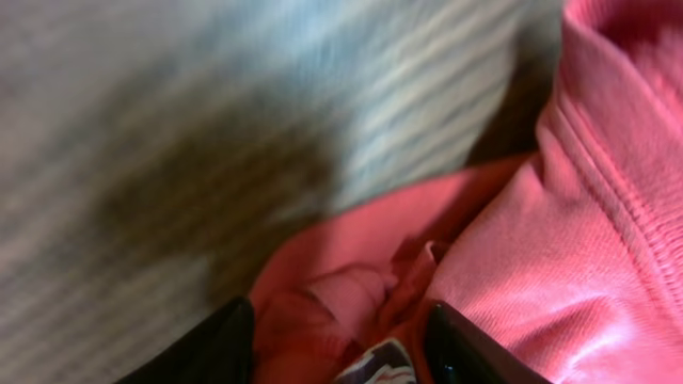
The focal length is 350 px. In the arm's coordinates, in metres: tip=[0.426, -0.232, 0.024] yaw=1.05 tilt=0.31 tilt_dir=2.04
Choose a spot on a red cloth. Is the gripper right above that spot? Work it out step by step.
Red cloth: at (535, 239)
Where the gripper would land: (336, 307)
Error right in the image ~ 0.057 m
Error up in the image ~ 0.020 m
Image right, in the arm's axes = (cos(yaw), sin(yaw)) = (cos(1.05), sin(1.05)) = (0.498, 0.867)
Image up, in the arm's axes = (-sin(yaw), cos(yaw)) = (-0.867, 0.498)
Move = error right * image right + error up * image up = 0.057 * (0.498, 0.867) + 0.020 * (-0.867, 0.498) = (0.011, 0.059) m
Goal = tip + move = (0.426, -0.232) + (0.011, 0.059) = (0.437, -0.173) m
Distance to move = sqrt(0.011**2 + 0.059**2) = 0.060 m
Lined up (within 0.02 m)? 0.060 >= 0.02, so no
